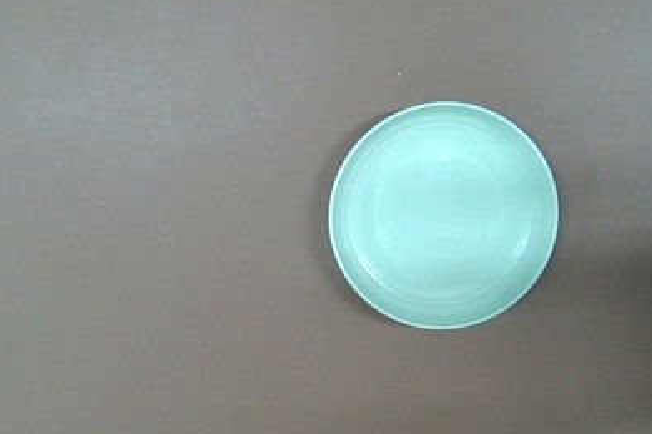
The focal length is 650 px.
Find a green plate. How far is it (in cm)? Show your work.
Pixel: (444, 197)
Edge pixels: (330, 215), (558, 215)
Size in the image = 558 − 330 = 228 px
Actual size ≈ 18.3 cm
Distance from the camera = focal length × actual size ÷ size in the image = 650 × 18.3 ÷ 228 = 52.2 cm
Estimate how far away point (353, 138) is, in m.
0.536
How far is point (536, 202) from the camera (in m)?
0.523
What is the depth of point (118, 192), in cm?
54.8
